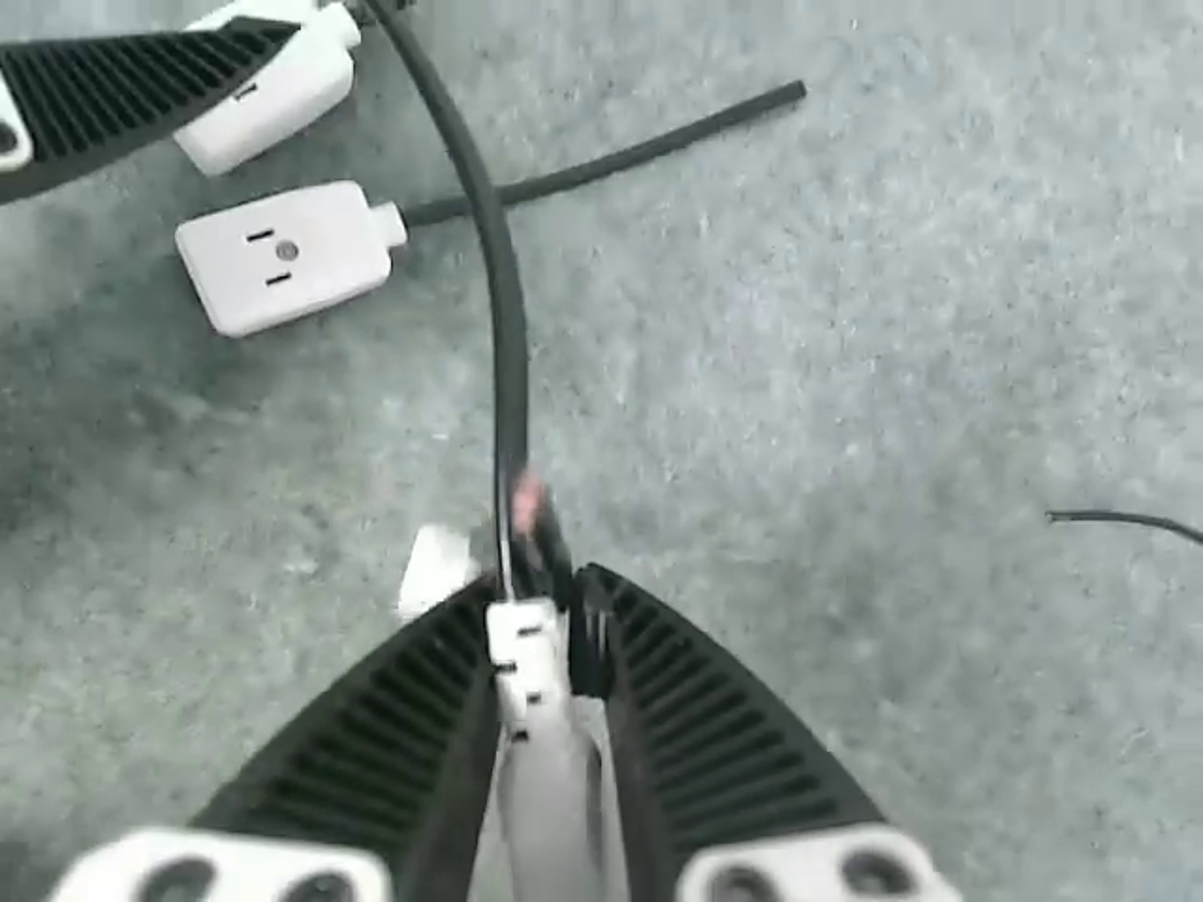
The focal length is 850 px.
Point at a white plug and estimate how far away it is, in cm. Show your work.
Location: (269, 262)
Edges: (196, 285), (399, 217)
Span in pixels = sqrt((399 - 196)^2 + (285 - 217)^2) = 214 px
True span: about 5.5 cm
Distance from the camera = focal length * true span / span in pixels = 850 * 5.5 / 214 = 21.8 cm
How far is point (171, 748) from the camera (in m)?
0.24
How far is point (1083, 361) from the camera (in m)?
0.30
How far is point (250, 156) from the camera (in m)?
0.23
